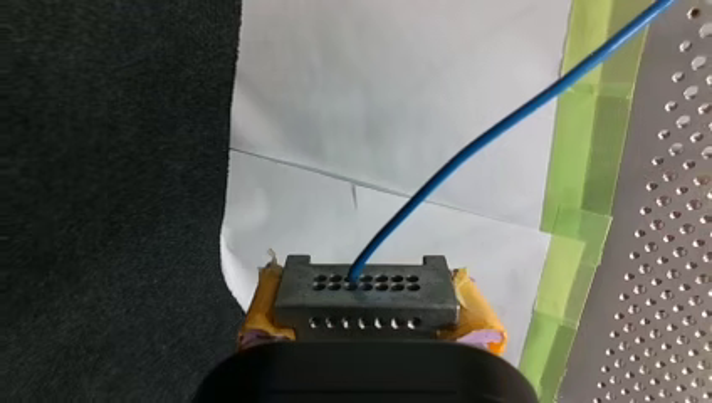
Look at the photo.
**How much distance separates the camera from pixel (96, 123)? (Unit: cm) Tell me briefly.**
Its depth is about 40.4 centimeters.

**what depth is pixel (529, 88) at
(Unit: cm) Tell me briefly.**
38.7 centimeters from the camera.

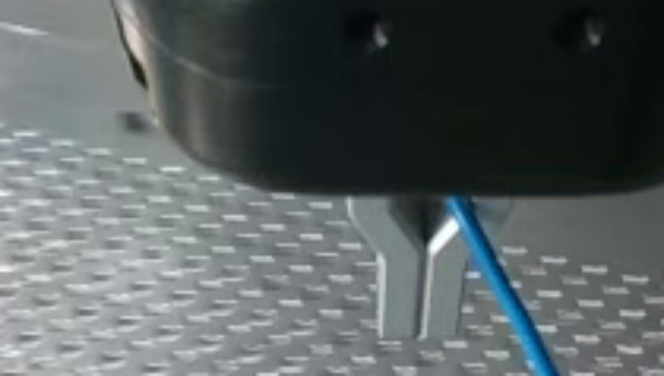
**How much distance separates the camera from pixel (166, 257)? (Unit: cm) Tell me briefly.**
Its depth is about 47.1 centimeters.

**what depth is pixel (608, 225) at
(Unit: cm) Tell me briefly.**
48.8 centimeters from the camera.

